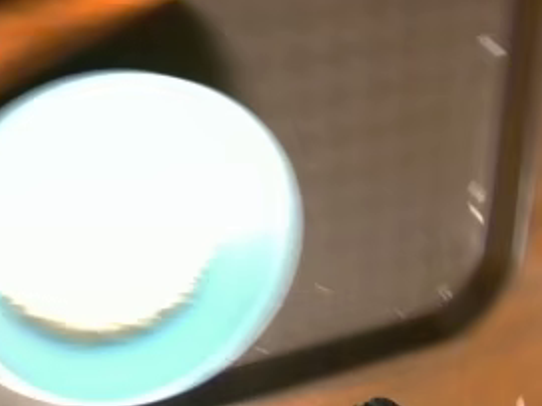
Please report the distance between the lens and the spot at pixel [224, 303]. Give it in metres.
Around 0.255 metres.

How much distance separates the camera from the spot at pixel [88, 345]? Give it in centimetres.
24.7 centimetres from the camera.

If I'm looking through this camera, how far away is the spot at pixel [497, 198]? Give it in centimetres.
33.6 centimetres or so.

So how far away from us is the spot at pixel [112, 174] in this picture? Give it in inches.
It's roughly 9.2 inches from the lens.

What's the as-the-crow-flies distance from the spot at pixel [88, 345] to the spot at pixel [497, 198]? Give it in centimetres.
I get 20.9 centimetres.

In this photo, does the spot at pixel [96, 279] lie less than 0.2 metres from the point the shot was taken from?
no

